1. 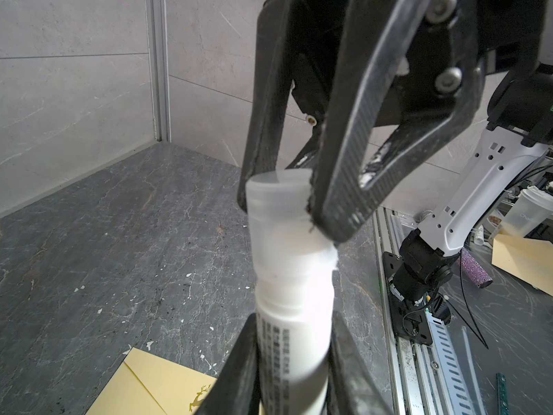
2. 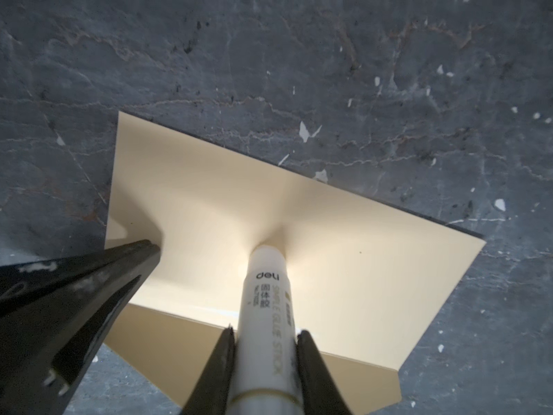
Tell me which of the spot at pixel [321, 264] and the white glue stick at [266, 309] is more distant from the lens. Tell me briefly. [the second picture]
I think the spot at pixel [321, 264].

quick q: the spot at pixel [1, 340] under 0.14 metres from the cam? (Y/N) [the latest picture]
Y

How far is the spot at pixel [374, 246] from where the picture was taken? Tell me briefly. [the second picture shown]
Approximately 0.147 metres.

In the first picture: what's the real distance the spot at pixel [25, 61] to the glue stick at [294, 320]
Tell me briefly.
They're about 0.632 metres apart.

